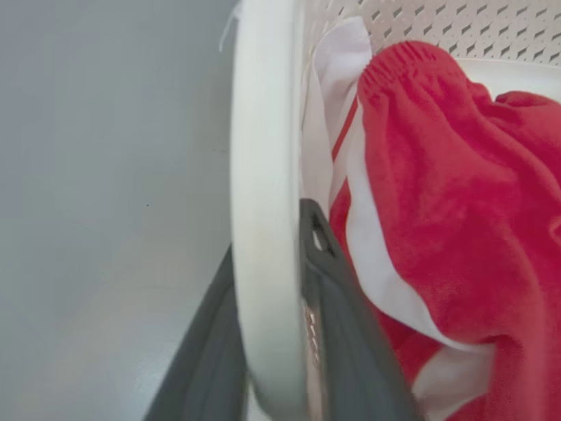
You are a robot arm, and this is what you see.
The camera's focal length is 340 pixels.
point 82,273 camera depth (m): 0.210
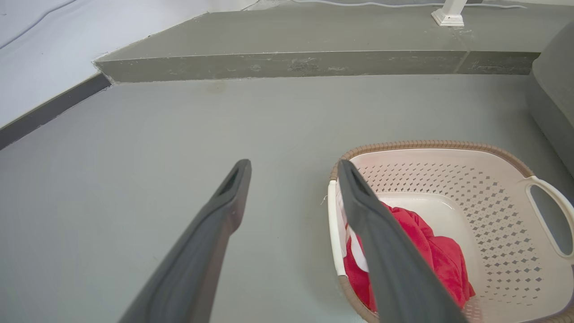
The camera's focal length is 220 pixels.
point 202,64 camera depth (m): 0.592
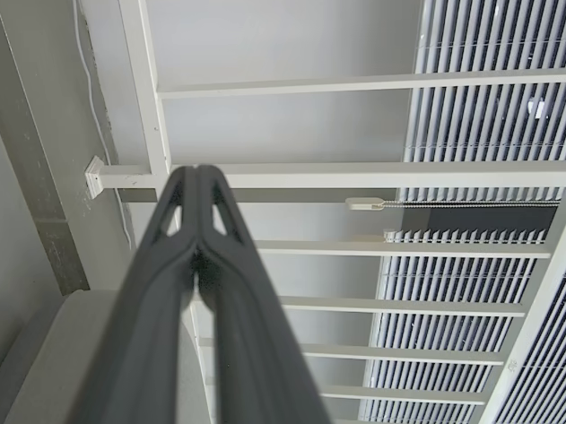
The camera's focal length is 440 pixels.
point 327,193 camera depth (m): 1.149
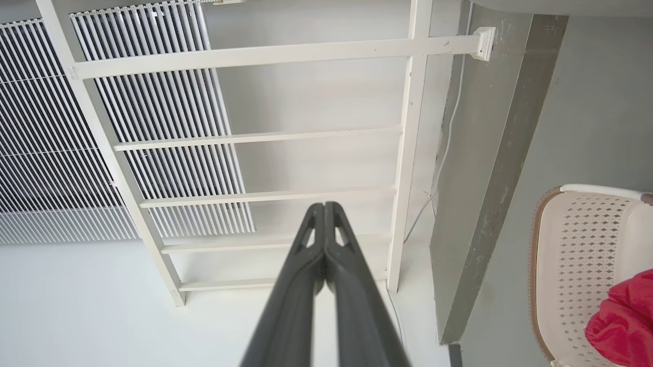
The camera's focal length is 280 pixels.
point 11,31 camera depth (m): 0.687
